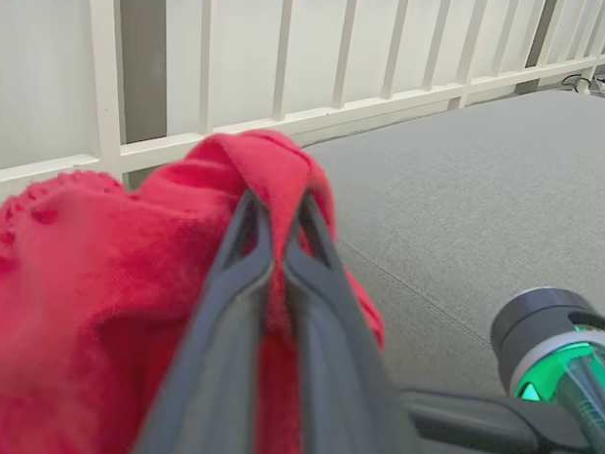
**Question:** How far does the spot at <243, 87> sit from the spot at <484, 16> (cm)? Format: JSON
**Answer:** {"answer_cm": 79}

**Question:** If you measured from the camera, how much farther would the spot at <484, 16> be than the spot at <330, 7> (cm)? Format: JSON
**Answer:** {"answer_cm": 20}

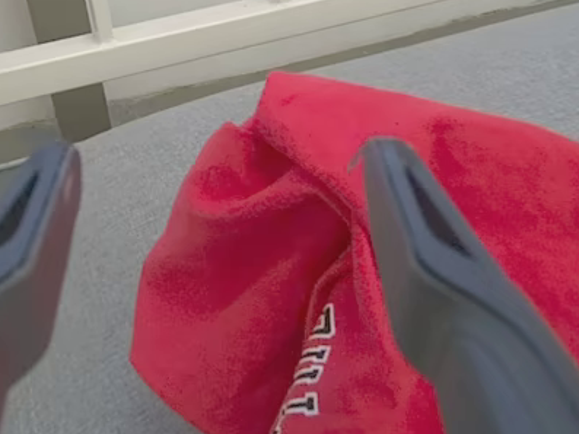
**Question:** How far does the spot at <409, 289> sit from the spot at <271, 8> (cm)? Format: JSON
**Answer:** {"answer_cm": 65}

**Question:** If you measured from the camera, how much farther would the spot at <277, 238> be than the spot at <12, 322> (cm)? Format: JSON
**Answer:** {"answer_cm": 11}

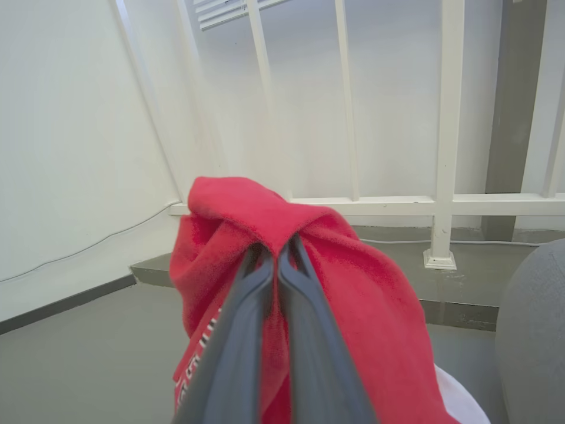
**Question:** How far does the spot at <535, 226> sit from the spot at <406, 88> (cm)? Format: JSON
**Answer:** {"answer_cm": 52}

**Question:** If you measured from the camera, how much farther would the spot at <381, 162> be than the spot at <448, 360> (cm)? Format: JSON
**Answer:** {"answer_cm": 33}

